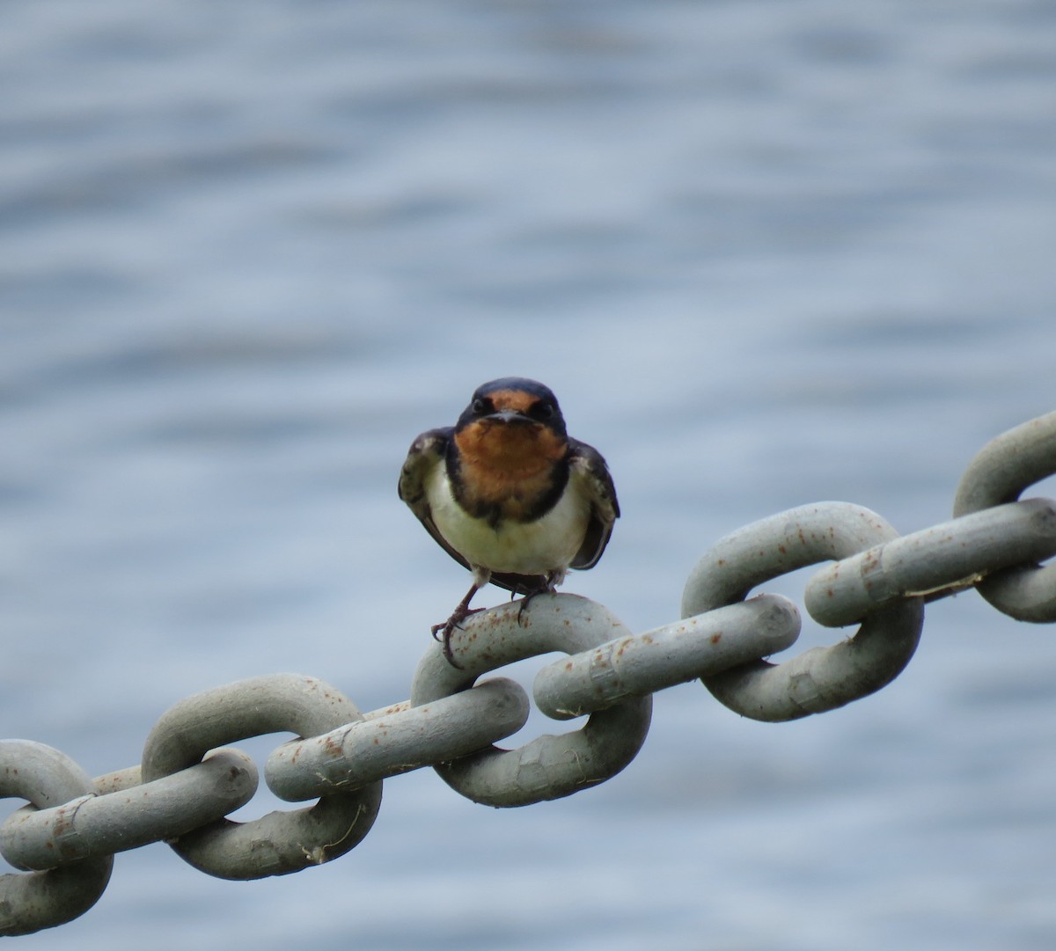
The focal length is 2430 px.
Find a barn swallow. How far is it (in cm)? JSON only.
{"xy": [509, 495], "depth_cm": 69.5}
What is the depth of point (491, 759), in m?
0.571
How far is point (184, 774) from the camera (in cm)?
58.5
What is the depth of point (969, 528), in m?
0.495
